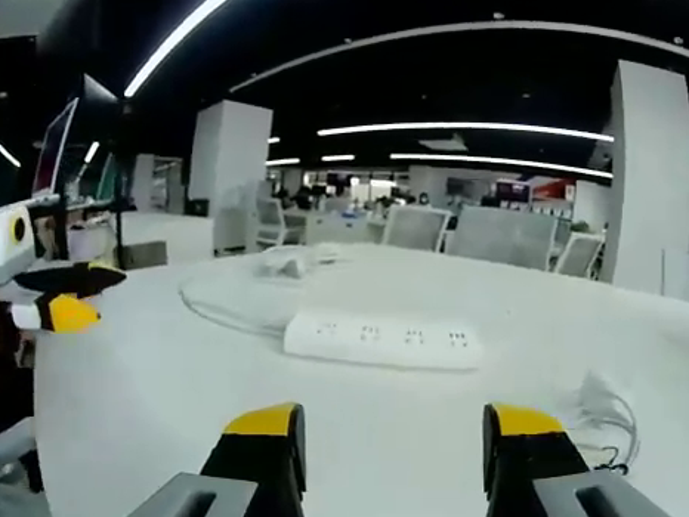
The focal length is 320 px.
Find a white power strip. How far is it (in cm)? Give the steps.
Position in the image: (334, 334)
Edges: (286, 330), (482, 351)
Size in pixels = sqrt((482 - 286)^2 + (351 - 330)^2) = 197 px
True size ≈ 20.0 cm
Distance from the camera = focal length * true size / size in pixels = 320 * 20.0 / 197 = 32.5 cm
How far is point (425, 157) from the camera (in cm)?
425.0
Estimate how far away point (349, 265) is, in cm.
78.3
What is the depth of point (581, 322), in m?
0.49
